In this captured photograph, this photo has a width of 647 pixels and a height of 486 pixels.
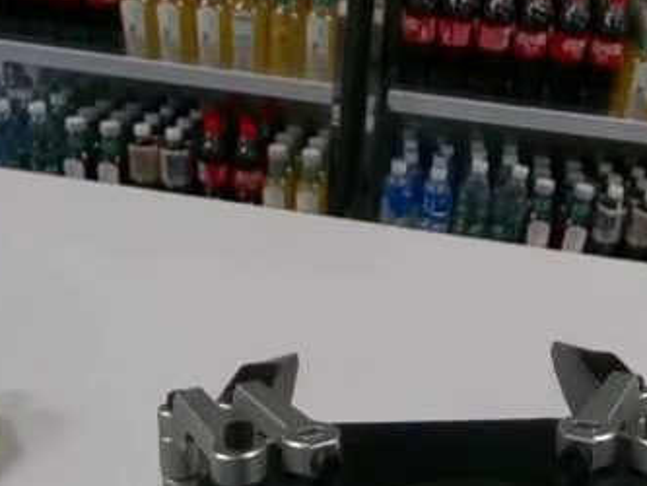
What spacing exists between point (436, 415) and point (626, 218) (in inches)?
41.23

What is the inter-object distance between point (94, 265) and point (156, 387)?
0.467ft

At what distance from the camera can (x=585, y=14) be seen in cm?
110.9

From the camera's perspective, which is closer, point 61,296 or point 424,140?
point 61,296

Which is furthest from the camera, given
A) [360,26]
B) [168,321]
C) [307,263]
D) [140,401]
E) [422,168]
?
[422,168]

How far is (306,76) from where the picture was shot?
4.133 ft

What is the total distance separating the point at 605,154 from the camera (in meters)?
1.395

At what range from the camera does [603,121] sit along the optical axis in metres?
1.132

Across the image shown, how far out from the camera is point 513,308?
0.457 metres

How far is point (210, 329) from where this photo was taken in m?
0.425

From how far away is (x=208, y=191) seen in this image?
1401 mm

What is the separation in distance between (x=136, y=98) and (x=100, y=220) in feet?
3.647

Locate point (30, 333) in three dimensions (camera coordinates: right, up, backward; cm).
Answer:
(-17.7, -5.5, -41.8)

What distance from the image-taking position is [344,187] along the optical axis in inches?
49.76

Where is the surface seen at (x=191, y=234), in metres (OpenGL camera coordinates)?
(-0.103, 0.007, -0.527)

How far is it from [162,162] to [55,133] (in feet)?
0.785

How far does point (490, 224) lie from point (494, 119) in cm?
24.0

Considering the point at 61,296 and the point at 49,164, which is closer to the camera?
the point at 61,296

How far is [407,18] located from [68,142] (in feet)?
2.505

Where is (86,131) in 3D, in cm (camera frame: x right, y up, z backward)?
(-49.5, 23.8, -142.0)

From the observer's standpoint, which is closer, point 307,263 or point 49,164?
point 307,263

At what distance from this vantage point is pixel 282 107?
1.469 meters

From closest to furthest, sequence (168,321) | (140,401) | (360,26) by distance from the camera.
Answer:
(140,401) → (168,321) → (360,26)
